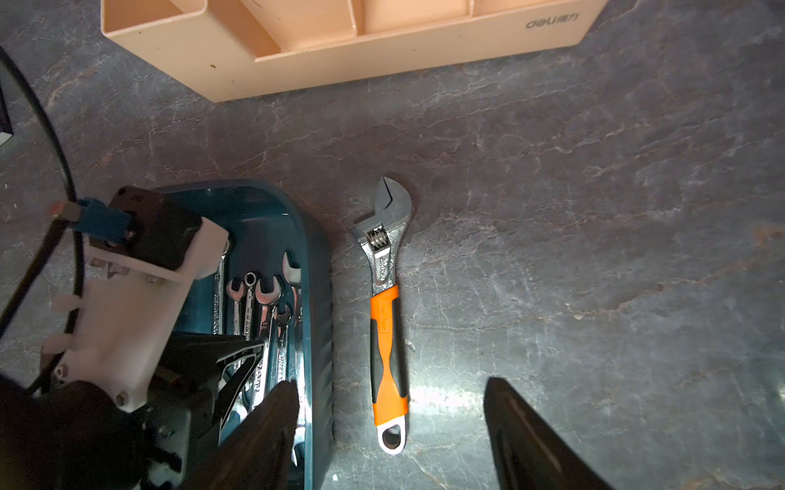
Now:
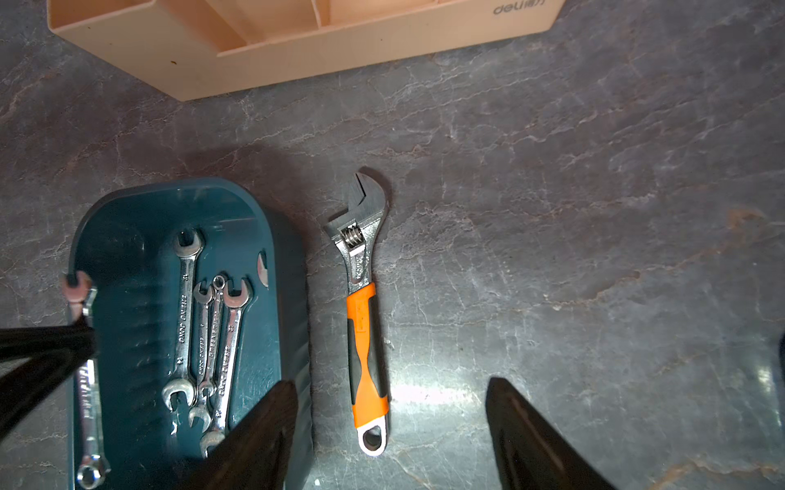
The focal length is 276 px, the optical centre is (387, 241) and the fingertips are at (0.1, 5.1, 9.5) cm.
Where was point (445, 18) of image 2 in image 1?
[478, 31]
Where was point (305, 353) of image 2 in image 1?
[328, 351]
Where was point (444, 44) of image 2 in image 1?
[474, 55]
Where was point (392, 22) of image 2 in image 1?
[427, 33]
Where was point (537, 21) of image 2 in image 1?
[567, 35]
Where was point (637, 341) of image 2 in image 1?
[658, 353]
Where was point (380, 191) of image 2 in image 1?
[406, 196]
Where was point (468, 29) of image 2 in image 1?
[499, 41]
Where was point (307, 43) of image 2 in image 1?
[341, 51]
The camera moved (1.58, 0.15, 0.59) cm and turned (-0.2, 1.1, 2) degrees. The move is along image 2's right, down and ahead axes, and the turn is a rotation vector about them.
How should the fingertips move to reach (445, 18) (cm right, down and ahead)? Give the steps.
Same point in image 1: (478, 31)
Lens distortion: small, but non-square pixels can throw off triangulation
Depth by eye ≈ 18.9 cm
Right of the camera ≈ 3.9 cm
Down from the camera ≈ -14.3 cm
Offset = (right, down, depth) - fingertips = (3.9, -14.3, 18.9) - (0.1, 5.1, 9.5) = (3.8, -19.4, 9.4) cm
Between the fingers? no
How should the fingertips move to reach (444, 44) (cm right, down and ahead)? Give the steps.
Same point in image 1: (474, 55)
Lens distortion: small, but non-square pixels can throw off triangulation
Depth by eye ≈ 21.4 cm
Right of the camera ≈ 4.4 cm
Down from the camera ≈ -14.3 cm
Offset = (right, down, depth) - fingertips = (4.4, -14.3, 21.4) - (0.1, 5.1, 9.5) = (4.3, -19.4, 11.9) cm
Between the fingers? no
